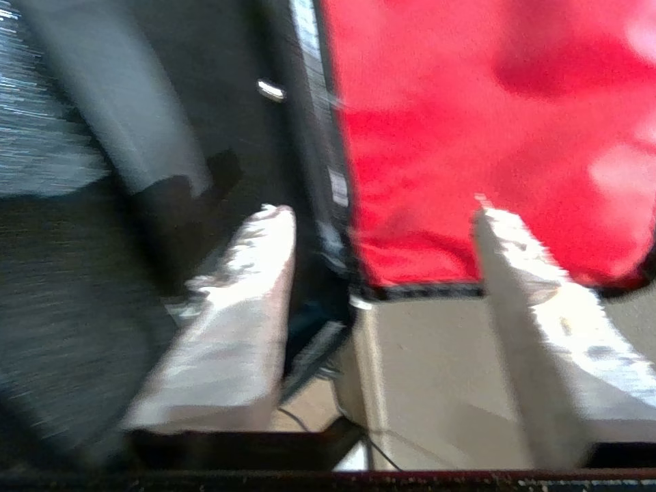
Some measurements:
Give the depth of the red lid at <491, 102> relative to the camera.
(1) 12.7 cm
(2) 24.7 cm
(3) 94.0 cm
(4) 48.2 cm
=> 2
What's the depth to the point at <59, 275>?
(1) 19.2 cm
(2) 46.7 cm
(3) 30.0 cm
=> 1
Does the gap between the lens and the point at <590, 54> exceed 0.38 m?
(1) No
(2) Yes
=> 1
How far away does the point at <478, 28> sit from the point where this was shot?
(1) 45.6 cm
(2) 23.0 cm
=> 2
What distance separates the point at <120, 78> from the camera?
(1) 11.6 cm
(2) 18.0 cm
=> 2
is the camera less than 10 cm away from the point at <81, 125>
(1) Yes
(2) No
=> 2
